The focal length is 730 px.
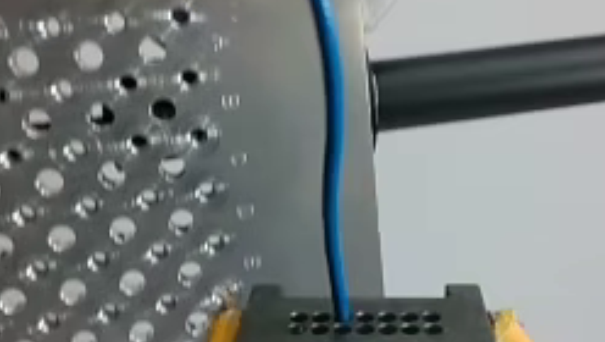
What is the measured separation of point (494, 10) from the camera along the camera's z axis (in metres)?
0.31

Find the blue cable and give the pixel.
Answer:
[332,150]

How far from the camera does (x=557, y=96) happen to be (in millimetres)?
309

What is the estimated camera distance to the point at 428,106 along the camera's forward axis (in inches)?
11.80

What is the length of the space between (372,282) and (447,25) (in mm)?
112

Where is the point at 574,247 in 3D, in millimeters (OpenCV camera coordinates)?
(130, 36, 342)

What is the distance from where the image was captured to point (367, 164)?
0.891 feet

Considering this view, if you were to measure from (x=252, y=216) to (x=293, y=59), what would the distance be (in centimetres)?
5.7

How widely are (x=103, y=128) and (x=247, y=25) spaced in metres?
0.06

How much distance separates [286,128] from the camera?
26.4cm

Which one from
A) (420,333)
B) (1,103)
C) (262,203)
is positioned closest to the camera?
(420,333)

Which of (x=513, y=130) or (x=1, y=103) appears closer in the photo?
(x=1, y=103)

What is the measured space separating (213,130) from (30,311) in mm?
90

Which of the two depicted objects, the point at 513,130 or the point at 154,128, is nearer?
the point at 154,128

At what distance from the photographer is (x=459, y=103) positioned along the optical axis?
30.2 centimetres

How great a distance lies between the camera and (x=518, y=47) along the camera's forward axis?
1.025 feet

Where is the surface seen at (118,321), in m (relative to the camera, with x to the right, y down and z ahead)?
(-0.066, 0.054, 0.267)

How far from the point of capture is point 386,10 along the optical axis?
277mm
